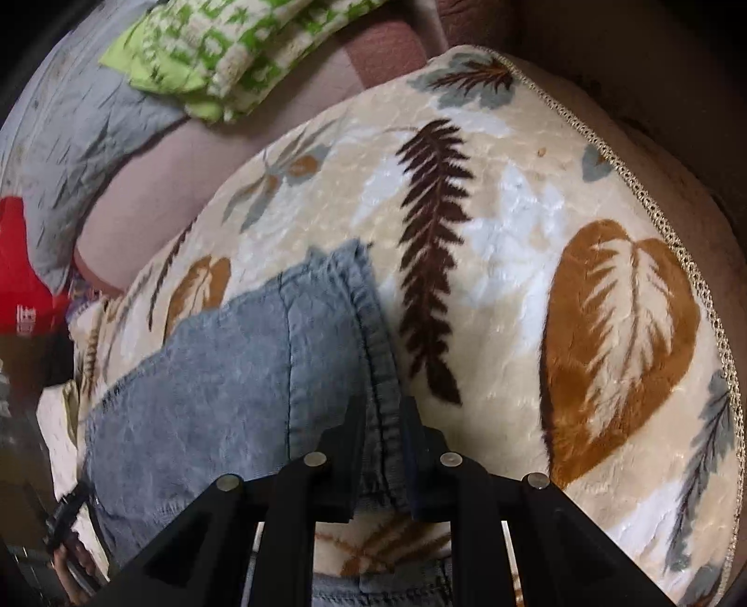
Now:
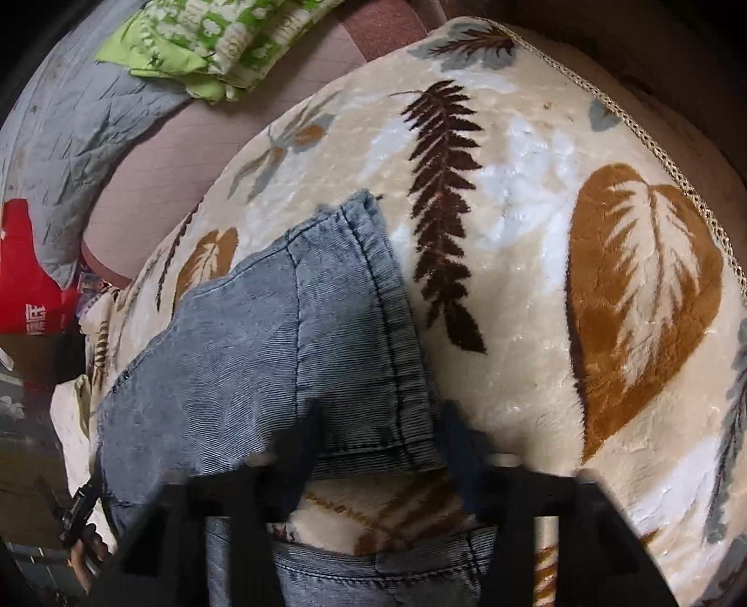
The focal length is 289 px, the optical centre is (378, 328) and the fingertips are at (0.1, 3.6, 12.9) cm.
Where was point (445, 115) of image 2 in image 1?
[439, 158]
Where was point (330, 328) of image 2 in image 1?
[320, 375]
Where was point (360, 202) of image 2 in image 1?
[351, 253]
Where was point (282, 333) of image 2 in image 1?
[275, 375]
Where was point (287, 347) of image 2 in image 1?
[280, 390]
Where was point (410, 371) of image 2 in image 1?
[394, 421]
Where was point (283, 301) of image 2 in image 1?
[276, 343]
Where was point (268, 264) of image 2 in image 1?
[261, 304]
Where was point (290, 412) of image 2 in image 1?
[283, 452]
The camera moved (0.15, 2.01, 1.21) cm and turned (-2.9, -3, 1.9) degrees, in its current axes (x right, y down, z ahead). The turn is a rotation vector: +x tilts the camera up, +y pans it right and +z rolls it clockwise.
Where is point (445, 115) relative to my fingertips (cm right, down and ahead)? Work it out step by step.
Match in image 1: (439, 158)
Lens distortion: too large to triangulate
Depth ≈ 17.0 cm
Right of the camera ≈ 5.1 cm
Down from the camera ≈ -16.2 cm
Offset = (right, down, depth) − fingertips = (5.1, -16.2, 17.0) − (0.1, 3.6, 12.9) = (5.0, -19.8, 4.1) cm
Between the fingers? no
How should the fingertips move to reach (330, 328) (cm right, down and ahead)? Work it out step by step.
Match in image 1: (320, 375)
Lens distortion: small
With the camera's turn undone = (320, 375) rotated by (2.9, 3, -1.9) degrees = (337, 361)
Disparity in y = 361 − 328 = 33 px
Pixels from centre = 361 − 328 = 33 px
Depth = (focal length × move down − pixels from centre × move ahead) / disparity = (289 × 2.01 − 33 × 1.21) / 33 = (580.89 − 39.93) / 33 = 540.96 / 33 = 16.4 cm
Right of the camera = (x − centre x) × depth / focal length = (330 − 378) × 16.4 / 289 = -2.7 cm
Down from the camera = (y − centre y) × depth / focal length = (328 − 328) × 16.4 / 289 = 0.0 cm
Offset = (right, down, depth) − fingertips = (-2.7, 0.0, 16.4) − (0.1, 3.6, 12.9) = (-2.8, -3.6, 3.5) cm
Between the fingers? no
